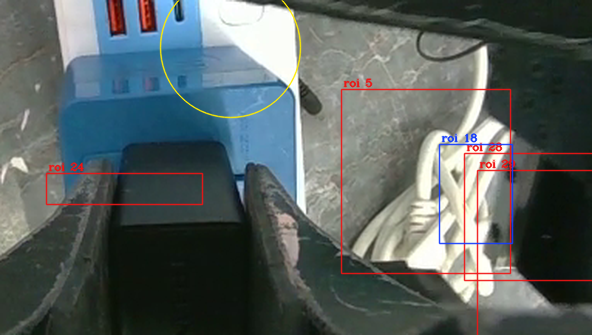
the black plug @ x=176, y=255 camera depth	114 mm
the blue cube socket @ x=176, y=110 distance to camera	157 mm
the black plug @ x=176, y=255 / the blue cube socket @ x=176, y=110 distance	53 mm
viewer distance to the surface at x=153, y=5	201 mm
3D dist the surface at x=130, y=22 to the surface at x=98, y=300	128 mm
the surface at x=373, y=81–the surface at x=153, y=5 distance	186 mm
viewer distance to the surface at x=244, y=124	163 mm
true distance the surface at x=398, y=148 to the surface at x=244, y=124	234 mm
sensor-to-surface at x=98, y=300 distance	91 mm
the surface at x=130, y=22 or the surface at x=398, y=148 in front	the surface at x=130, y=22
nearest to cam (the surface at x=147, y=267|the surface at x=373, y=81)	the surface at x=147, y=267
